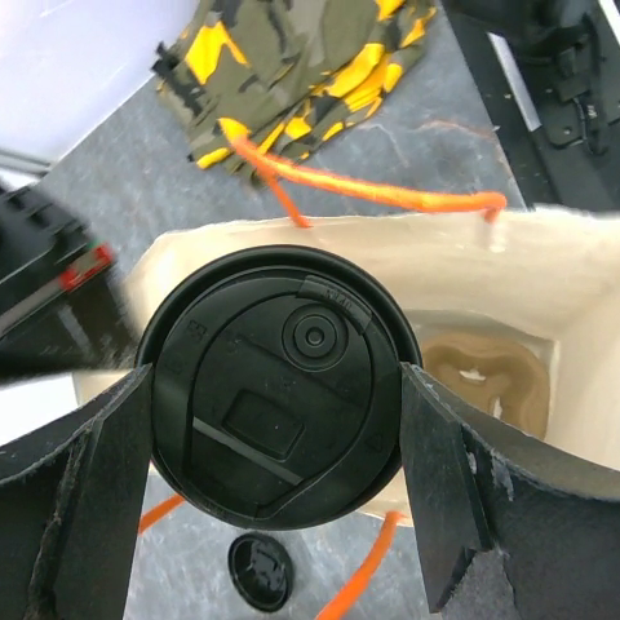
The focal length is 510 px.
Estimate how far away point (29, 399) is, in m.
0.770
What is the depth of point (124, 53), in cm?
71.5
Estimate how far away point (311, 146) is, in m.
0.560
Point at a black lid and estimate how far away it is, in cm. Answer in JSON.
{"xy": [275, 348], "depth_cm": 14.2}
